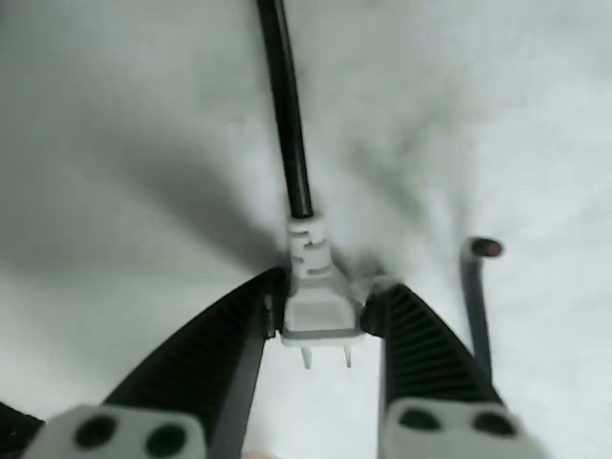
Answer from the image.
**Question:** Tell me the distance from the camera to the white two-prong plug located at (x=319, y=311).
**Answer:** 0.114 meters or so.

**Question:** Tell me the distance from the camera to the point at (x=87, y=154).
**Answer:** 0.094 meters or so.

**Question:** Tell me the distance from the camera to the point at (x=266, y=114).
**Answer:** 0.085 meters or so.

